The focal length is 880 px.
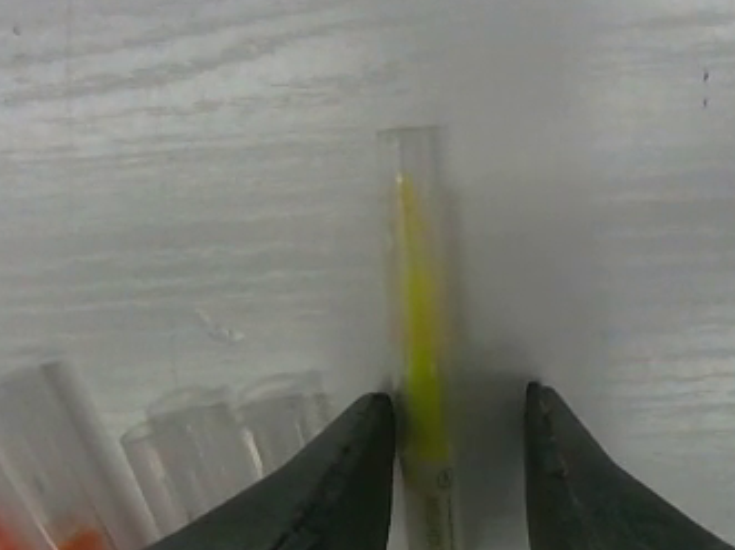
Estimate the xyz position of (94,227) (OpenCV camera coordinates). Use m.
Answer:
(-0.043, -0.008, 0.149)

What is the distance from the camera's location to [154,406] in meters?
0.15

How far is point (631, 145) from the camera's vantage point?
0.14 meters

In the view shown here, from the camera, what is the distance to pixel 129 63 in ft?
0.47

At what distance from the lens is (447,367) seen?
14.6cm

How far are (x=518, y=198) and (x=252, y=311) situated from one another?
0.156 feet

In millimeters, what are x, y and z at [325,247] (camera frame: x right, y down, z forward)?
(-6, -4, 145)

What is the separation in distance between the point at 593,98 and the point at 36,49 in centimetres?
8.7

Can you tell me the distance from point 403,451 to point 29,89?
0.273ft

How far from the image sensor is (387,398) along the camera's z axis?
147mm

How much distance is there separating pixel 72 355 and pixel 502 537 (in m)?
0.08

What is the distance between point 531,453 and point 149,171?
0.245 feet

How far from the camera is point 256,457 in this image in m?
0.15

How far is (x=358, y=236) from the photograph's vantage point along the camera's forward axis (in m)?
0.14

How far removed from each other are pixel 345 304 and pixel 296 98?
3.4 centimetres

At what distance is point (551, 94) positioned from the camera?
0.442ft

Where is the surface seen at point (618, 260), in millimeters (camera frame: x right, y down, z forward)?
(41, -2, 139)

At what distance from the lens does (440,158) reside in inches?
5.48
